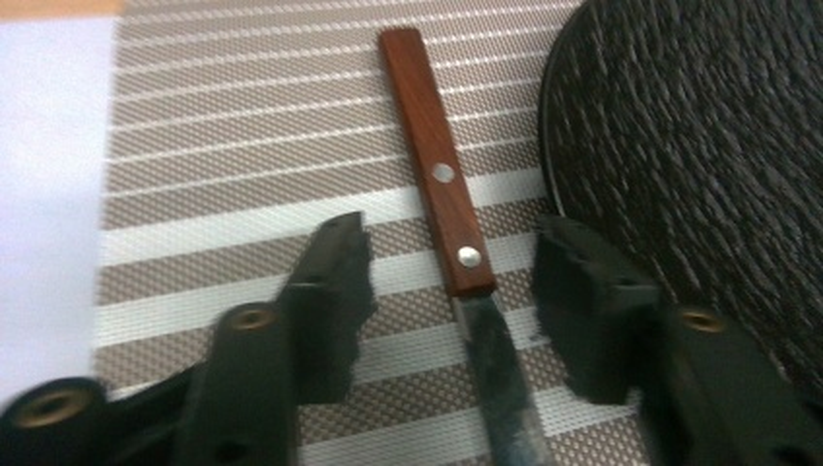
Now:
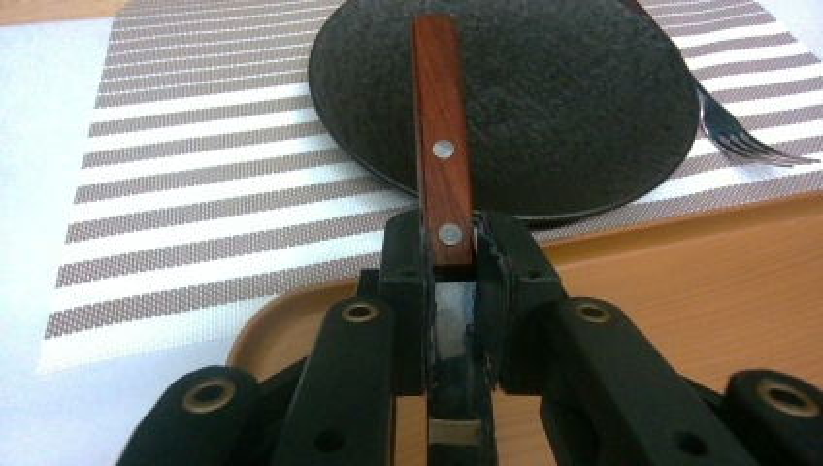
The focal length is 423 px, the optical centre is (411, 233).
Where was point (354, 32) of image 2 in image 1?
[588, 87]
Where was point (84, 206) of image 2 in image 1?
out of view
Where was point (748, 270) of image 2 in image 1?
out of view
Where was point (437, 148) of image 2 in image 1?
moved
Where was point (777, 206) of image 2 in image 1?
out of view
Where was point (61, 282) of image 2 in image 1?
out of view
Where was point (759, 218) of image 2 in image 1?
out of view
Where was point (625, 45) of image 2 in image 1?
out of view
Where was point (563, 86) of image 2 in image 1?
out of view
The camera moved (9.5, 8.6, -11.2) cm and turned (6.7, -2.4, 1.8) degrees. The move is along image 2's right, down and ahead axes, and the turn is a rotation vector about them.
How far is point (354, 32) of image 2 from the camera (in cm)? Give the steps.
Match in image 1: (588, 87)
Lens distortion: small
Corrected for the turn = (588, 87) rotated by (-6.7, 2.4, -1.8) degrees = (599, 133)
Shift in x = 599 - 354 = 245 px
Pixels from centre = 599 - 411 = 188 px
Depth = (focal length · move right - pixels from centre · move ahead) / shift = (423 · 9.5 - 188 · (-11.2)) / 245 = (4018.5 - (-2105.6)) / 245 = 6124.1 / 245 = 25.0 cm
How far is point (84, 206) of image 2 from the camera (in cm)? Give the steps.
Match in image 1: out of view, so can't triangulate
Estimated depth ≈ 20.1 cm
